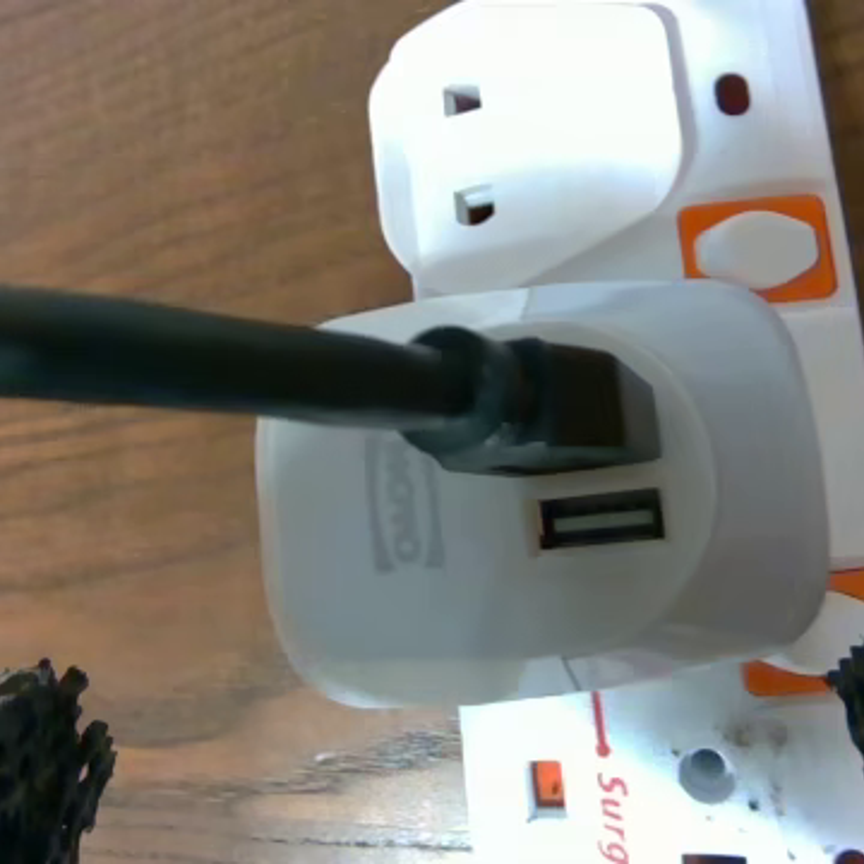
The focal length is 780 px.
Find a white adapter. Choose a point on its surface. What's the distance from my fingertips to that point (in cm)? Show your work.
Where the fingertips would meet: at (432, 714), depth ~ 9.5 cm
White adapter: at (471, 589), depth ~ 8.5 cm
Forward = object depth - fingertip depth = 8.5 - 9.5 = -1.0 cm
Right of the fingertips ~ 0.4 cm
Down from the fingertips ~ -1.7 cm
Total distance = sqrt(forward**2 + right**2 + down**2) = sqrt((-1.0)**2 + 0.4**2 + (-1.7)**2) = 2.0 cm
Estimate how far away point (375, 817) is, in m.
0.15
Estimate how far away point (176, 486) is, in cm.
17.1
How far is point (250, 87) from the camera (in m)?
0.17
